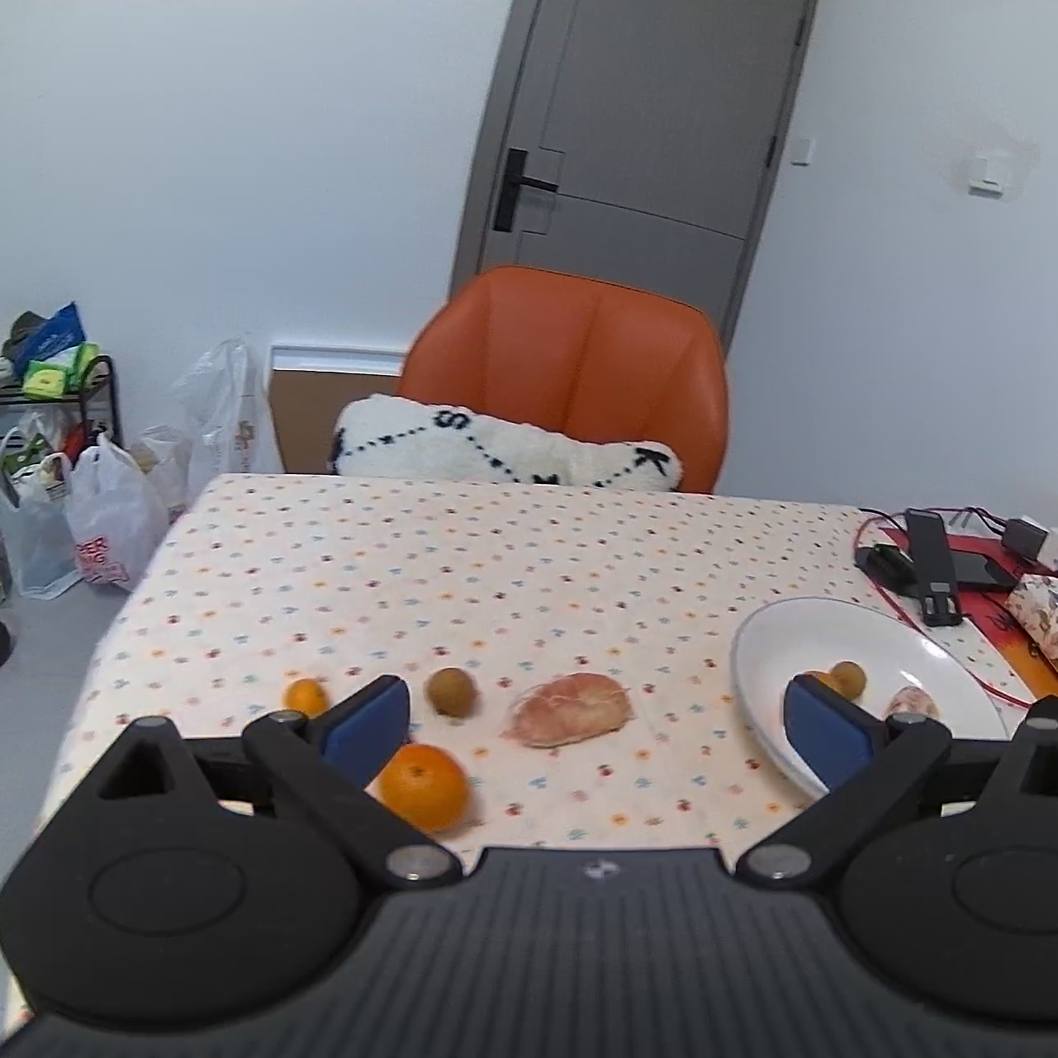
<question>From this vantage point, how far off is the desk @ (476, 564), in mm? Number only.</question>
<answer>451</answer>
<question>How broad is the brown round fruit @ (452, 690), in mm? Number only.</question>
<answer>29</answer>
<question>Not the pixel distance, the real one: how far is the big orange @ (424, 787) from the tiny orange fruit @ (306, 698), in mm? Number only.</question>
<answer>85</answer>
